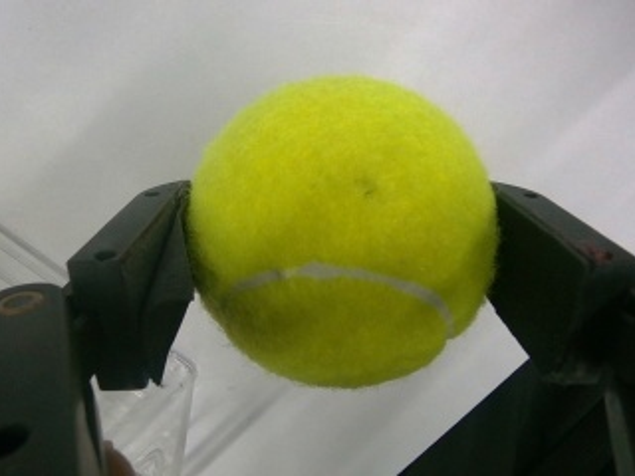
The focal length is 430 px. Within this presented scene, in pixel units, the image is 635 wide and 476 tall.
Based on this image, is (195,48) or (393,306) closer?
(393,306)

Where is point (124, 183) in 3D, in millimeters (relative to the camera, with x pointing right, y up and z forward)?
(-73, 21, 162)

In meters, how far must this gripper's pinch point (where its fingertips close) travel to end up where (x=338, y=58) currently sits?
0.102

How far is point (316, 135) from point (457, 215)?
0.034 metres

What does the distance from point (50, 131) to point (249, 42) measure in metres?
0.081

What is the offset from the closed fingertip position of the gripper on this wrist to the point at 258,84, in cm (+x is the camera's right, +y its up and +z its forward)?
(-2.8, 5.7, 6.5)

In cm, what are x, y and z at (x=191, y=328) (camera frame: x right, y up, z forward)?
(-5.5, -3.9, 18.8)

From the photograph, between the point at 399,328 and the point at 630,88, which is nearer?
the point at 399,328

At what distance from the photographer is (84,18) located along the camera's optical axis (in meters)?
0.157

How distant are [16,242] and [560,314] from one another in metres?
0.171

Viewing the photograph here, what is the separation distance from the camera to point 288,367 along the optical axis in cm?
9.4

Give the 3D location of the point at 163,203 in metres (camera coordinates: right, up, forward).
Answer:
(-0.034, 0.008, 0.095)

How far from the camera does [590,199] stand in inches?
8.42

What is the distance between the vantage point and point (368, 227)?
0.279ft

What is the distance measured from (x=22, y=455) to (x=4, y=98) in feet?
0.493

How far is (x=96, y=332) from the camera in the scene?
75 millimetres

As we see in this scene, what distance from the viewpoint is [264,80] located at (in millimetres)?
173

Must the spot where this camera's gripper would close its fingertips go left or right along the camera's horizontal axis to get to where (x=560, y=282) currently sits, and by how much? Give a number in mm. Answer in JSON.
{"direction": "right", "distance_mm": 42}

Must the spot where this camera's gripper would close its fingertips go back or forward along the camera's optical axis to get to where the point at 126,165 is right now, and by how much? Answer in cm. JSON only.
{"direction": "forward", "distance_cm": 5.4}

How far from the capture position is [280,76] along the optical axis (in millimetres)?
175

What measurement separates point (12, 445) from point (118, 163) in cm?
12.9

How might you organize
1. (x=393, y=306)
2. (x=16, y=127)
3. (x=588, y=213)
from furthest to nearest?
1. (x=588, y=213)
2. (x=16, y=127)
3. (x=393, y=306)

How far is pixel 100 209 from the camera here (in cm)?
16.0

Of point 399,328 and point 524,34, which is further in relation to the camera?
point 524,34

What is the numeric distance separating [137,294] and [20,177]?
0.110 metres

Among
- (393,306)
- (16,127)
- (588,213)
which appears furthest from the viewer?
(588,213)

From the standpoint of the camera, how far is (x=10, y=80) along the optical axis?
151 millimetres
